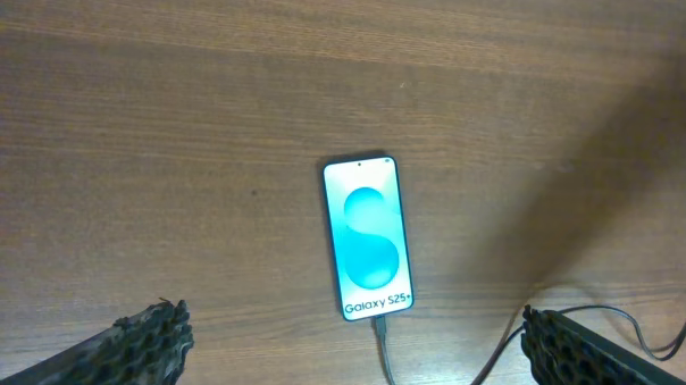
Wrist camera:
<question>Give the horizontal offset in the image from the fingertips to the phone at [359, 180]. In meters, please. Answer in a sentence.</question>
<answer>Centering the tool tip on the phone at [359, 180] calls for a sideways translation of 0.004 metres to the left.</answer>
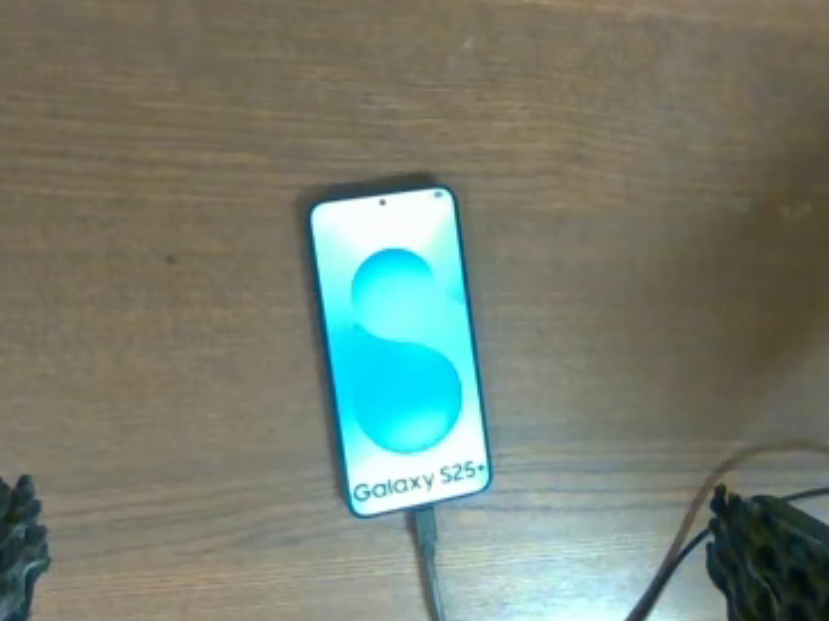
<question>Give the horizontal offset in the image from the fingertips to the phone at [382, 234]. In meters, please. Answer in a sentence.</question>
<answer>Centering the tool tip on the phone at [382, 234] calls for a sideways translation of 0.004 metres to the left.</answer>
